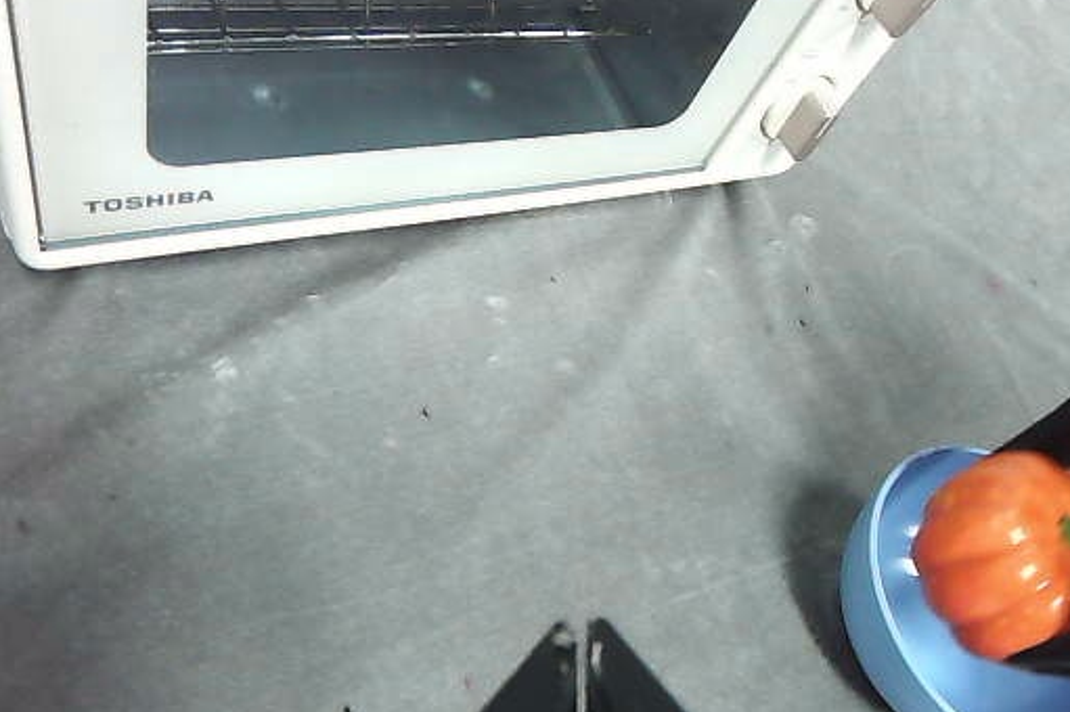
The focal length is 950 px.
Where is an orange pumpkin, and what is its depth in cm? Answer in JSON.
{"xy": [1020, 558], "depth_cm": 33.8}
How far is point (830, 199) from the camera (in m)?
0.559
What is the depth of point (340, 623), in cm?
33.6
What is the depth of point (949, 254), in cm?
57.7
